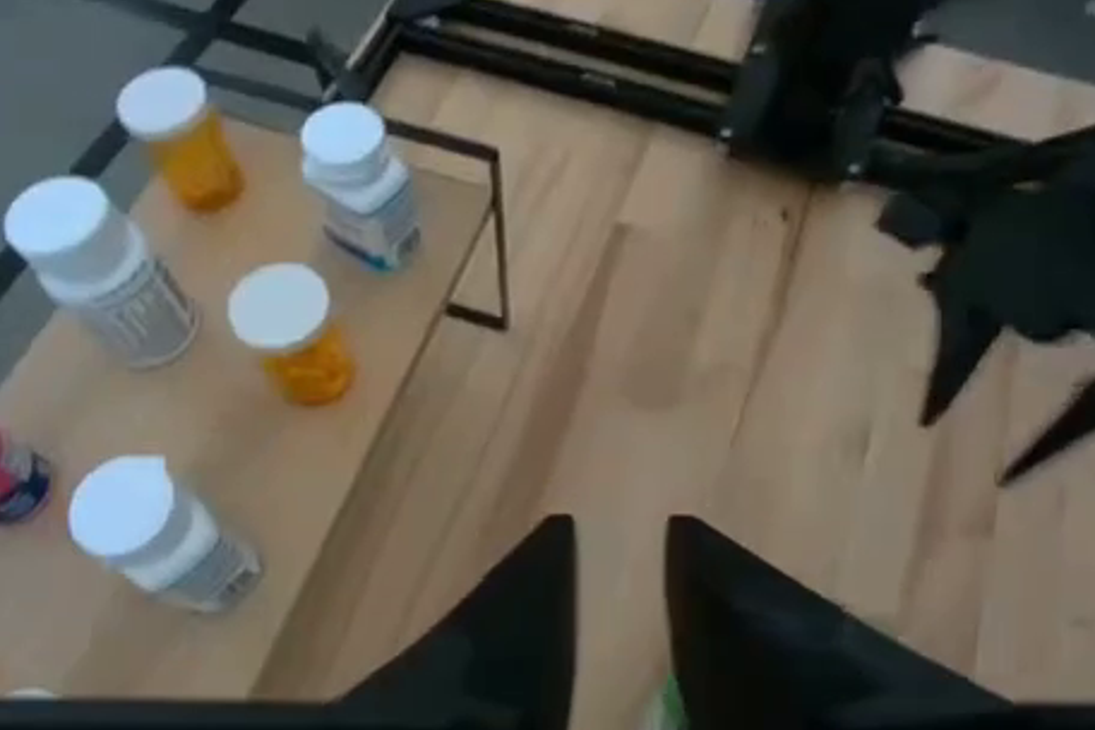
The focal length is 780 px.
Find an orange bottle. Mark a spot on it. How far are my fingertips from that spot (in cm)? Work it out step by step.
Where the fingertips would meet: at (629, 558), depth ≈ 11.0 cm
Orange bottle: at (164, 114), depth ≈ 38.8 cm
Forward = object depth - fingertip depth = 38.8 - 11.0 = 27.8 cm
Right of the fingertips ≈ -20.8 cm
Down from the fingertips ≈ -17.5 cm
Straight-line distance = sqrt(forward^2 + right^2 + down^2) = sqrt(27.8^2 + (-20.8)^2 + (-17.5)^2) = 38.9 cm
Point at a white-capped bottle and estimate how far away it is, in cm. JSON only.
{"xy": [145, 524], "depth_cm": 28.5}
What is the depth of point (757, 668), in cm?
7.1
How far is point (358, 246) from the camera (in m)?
0.405
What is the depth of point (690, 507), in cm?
53.1
